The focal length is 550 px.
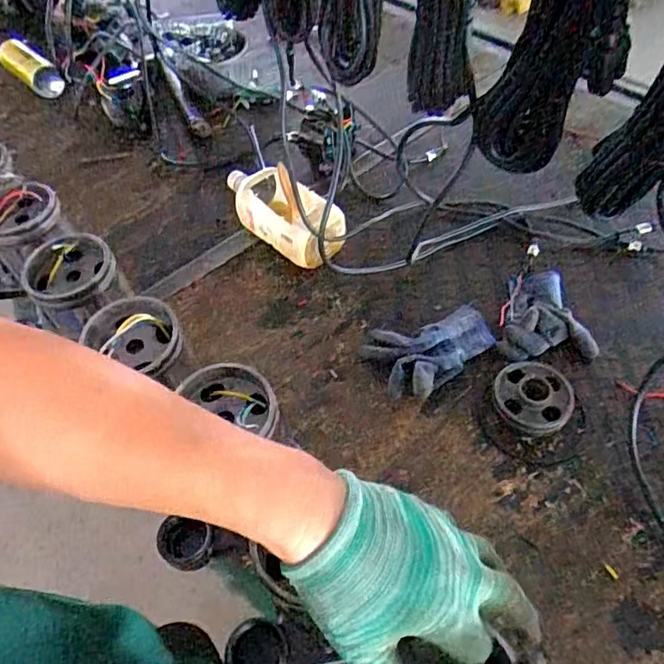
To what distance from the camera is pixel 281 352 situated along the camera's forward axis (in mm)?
734

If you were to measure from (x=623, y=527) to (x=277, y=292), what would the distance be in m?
0.507

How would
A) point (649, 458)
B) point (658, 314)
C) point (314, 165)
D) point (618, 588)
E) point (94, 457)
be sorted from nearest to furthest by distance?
point (94, 457), point (618, 588), point (649, 458), point (658, 314), point (314, 165)

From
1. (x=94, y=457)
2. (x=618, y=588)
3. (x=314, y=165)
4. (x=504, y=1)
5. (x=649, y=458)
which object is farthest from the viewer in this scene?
(x=314, y=165)

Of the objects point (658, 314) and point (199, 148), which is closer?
point (658, 314)

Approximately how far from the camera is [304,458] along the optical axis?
332 millimetres

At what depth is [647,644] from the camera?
512mm

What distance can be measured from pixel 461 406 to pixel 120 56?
3.180 ft

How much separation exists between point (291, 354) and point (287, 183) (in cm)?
27.6

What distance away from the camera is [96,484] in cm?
31.3

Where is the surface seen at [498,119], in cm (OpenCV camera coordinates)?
(14.1, -18.0, 47.0)

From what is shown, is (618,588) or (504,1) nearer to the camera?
(504,1)

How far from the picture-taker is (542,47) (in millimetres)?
403

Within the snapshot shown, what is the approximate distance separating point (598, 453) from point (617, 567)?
122mm

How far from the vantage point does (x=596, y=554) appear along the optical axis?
0.561 metres

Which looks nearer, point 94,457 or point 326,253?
point 94,457

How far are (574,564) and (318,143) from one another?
0.741 metres

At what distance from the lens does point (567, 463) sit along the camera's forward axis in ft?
2.023

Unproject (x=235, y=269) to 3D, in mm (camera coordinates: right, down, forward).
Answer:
(-143, -93, 819)

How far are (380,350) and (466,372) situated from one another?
0.359 feet

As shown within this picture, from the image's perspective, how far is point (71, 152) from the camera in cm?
110.8

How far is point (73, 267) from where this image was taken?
587mm

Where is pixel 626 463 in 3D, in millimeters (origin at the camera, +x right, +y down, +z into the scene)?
(326, 146, 615)
